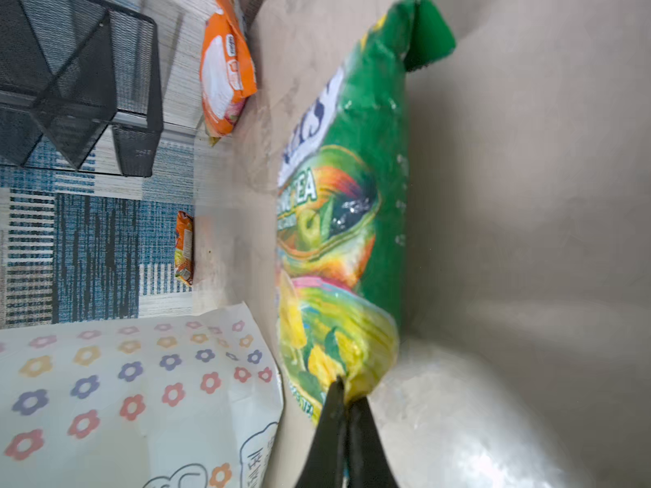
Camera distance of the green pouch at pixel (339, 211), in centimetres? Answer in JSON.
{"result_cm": 9.1}
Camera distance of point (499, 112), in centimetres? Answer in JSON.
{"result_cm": 8.6}
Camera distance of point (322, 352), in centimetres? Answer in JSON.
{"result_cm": 9.4}
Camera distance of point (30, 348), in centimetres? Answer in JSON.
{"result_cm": 20.0}
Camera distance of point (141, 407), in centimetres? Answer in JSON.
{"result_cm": 19.0}
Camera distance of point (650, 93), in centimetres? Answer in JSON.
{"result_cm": 5.8}
